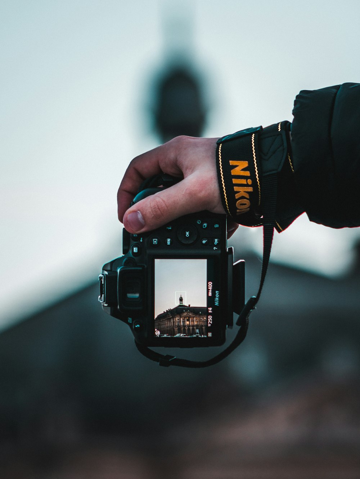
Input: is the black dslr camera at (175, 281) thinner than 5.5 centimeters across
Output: No.
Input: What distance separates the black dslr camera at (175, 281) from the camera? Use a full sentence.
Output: The camera is separated from the black dslr camera at (175, 281) by 21.9 inches.
